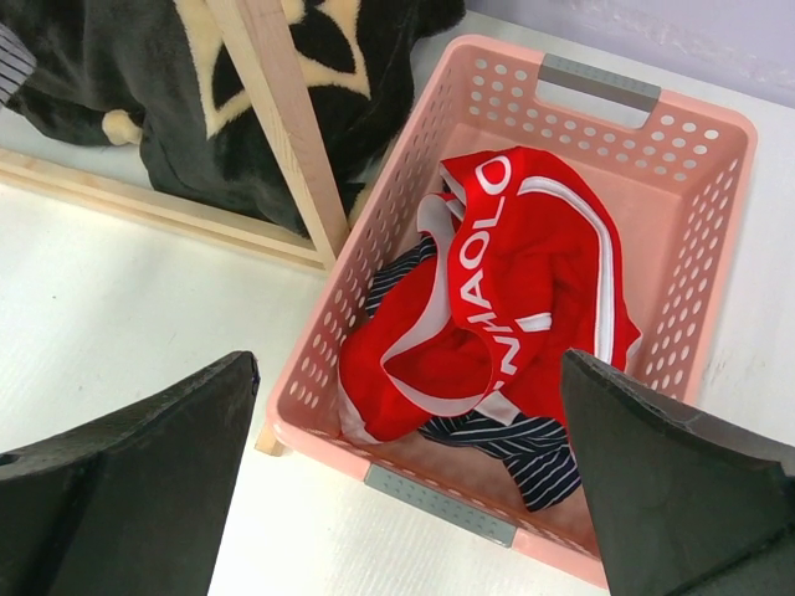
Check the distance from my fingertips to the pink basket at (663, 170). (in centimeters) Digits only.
32.8
